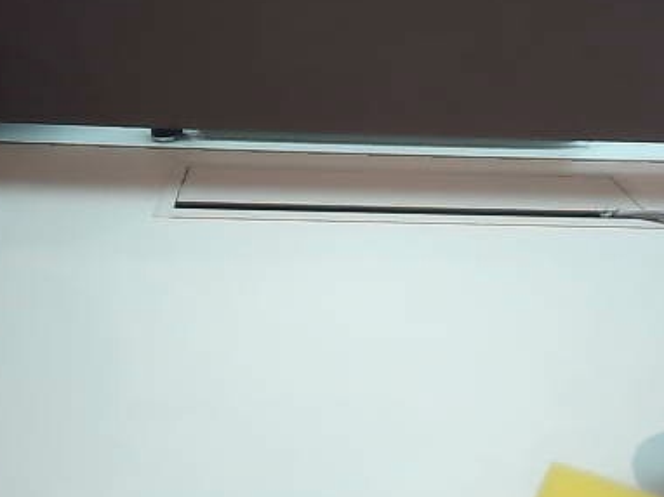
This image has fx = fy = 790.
Q: What's the distance from my viewpoint to the surface at (x=659, y=23)? Use inches. Just the number.
A: 26.2
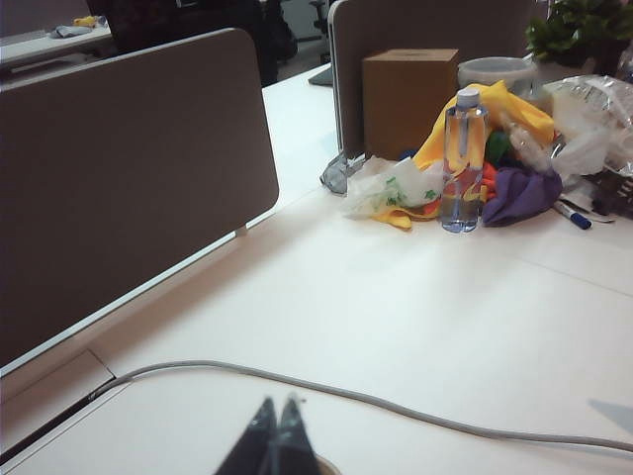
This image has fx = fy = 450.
Q: What's the distance from my viewpoint to the surface at (x=264, y=234)? Use inches. Just the number.
A: 32.9
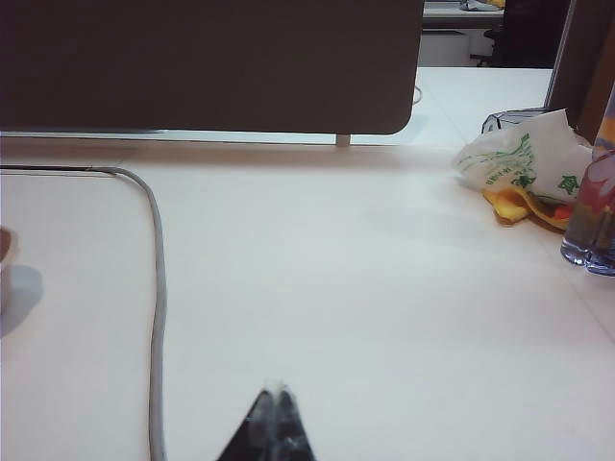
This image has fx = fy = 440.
Q: What's the distance from my viewpoint to the surface at (x=146, y=190)? Use inches. Just the number.
A: 21.5
